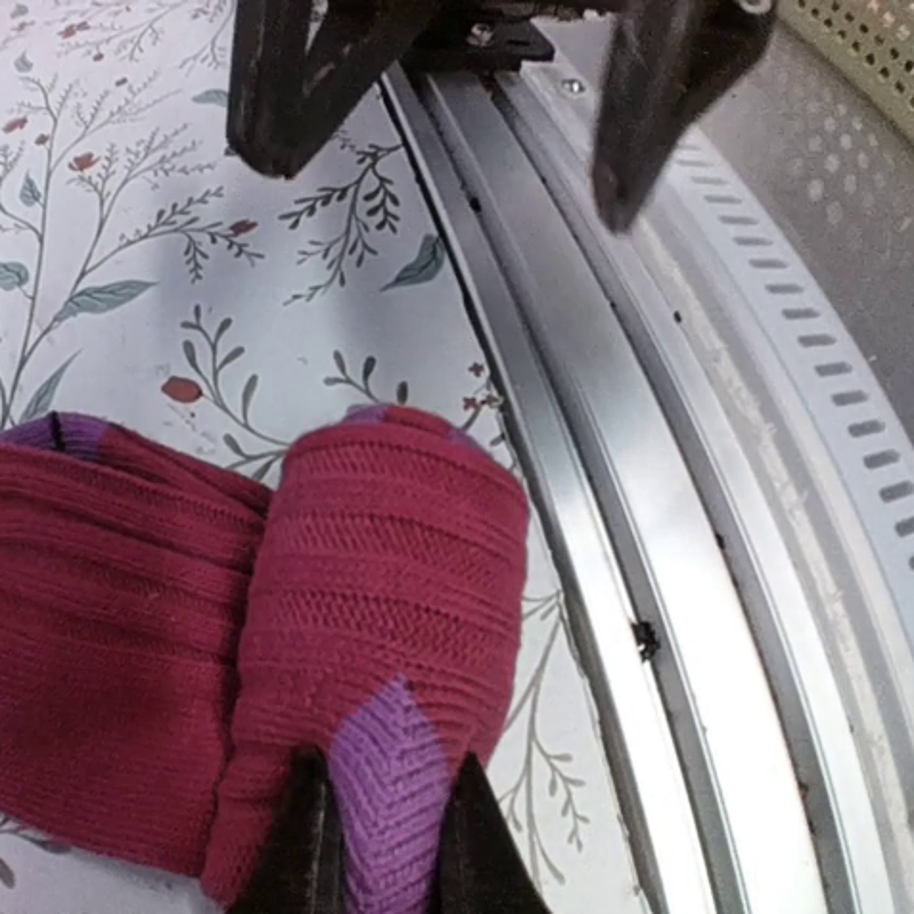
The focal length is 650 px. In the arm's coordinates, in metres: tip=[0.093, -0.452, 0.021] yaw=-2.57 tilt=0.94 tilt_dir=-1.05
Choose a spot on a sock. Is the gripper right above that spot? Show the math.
Sock: at (384, 617)
Going straight down, the gripper lands at: (383, 780)
Gap right in the picture ≈ -0.002 m
Gap up in the picture ≈ 0.023 m
Picture right, in the arm's axes = (cos(yaw), sin(yaw)) = (cos(-2.57), sin(-2.57)) = (-0.841, -0.541)
Picture up, in the arm's axes = (-sin(yaw), cos(yaw)) = (0.541, -0.841)
Move = gap right × picture right + gap up × picture up = -0.002 × (-0.841, -0.541) + 0.023 × (0.541, -0.841) = (0.014, -0.018) m
Target = tip + move = (0.093, -0.452) + (0.014, -0.018) = (0.107, -0.470) m
Length of the move = √(0.014² + (-0.018)²) = 0.023 m
Lined up (within 0.02 m)? 0.023 ≥ 0.02, so no
